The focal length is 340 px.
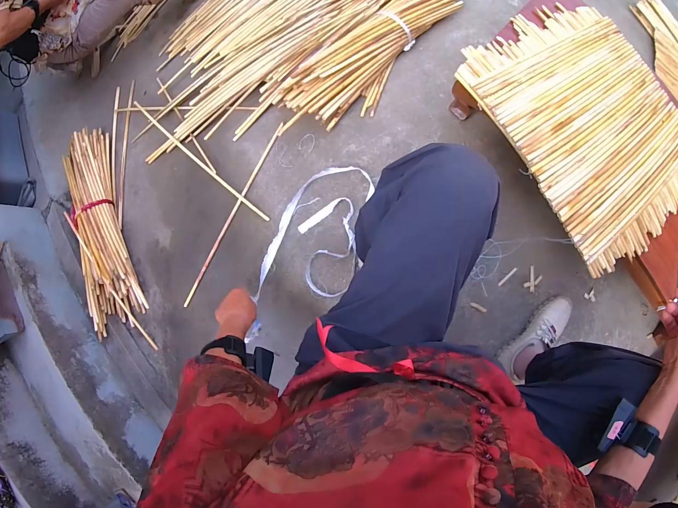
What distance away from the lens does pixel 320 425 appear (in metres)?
0.219

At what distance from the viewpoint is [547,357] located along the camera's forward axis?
513 millimetres

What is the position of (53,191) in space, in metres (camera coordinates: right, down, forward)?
(-1.009, -0.215, 0.854)

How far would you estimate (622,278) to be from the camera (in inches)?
25.33

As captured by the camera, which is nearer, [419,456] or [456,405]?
[419,456]

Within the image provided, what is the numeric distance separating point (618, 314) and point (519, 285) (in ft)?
1.058

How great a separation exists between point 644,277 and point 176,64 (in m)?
1.298

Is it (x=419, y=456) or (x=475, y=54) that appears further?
(x=475, y=54)

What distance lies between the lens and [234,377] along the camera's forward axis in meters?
0.326

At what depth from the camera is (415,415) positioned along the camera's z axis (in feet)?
0.730

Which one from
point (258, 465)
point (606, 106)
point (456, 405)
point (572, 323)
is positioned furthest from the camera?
point (572, 323)

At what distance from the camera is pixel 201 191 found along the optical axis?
80.5 cm

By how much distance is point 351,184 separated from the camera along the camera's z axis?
74.6cm

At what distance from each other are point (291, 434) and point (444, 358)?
0.204 m

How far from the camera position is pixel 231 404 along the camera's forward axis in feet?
0.870

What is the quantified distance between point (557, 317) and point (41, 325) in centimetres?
129.6

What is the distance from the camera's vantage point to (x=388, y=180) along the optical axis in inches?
15.73

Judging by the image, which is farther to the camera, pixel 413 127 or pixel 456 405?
pixel 413 127

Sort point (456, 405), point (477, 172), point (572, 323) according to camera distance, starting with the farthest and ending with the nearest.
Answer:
1. point (572, 323)
2. point (477, 172)
3. point (456, 405)

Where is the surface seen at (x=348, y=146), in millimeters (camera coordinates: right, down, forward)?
(23, -249, 757)

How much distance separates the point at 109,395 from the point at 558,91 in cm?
126.5

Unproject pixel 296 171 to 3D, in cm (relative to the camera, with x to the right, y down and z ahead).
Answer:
(-10.1, -19.4, 77.2)

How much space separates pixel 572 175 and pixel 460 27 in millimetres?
522
